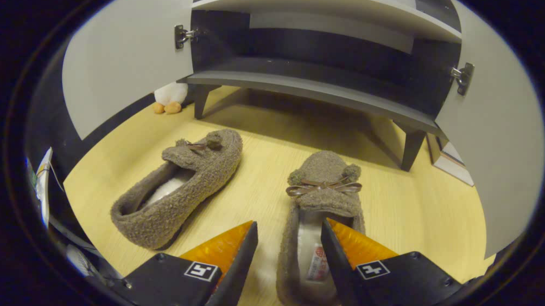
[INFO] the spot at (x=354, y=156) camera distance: 295 mm
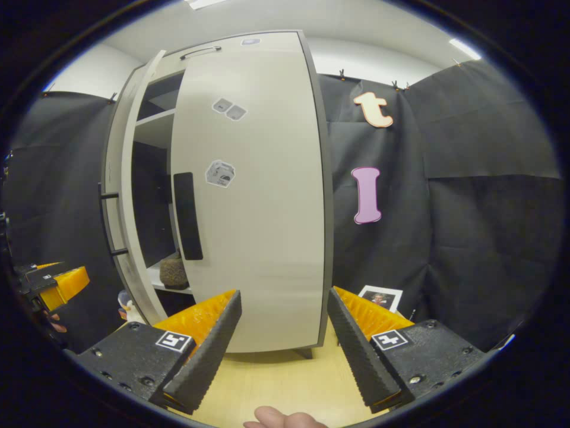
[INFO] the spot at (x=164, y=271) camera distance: 339 mm
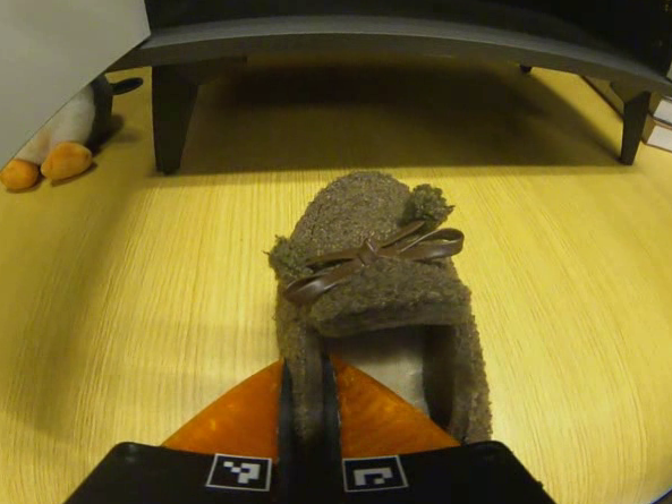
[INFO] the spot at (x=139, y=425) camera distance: 156 mm
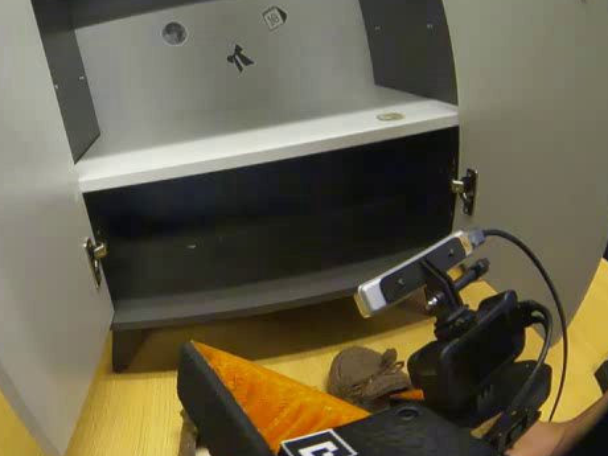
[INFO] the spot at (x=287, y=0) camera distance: 623 mm
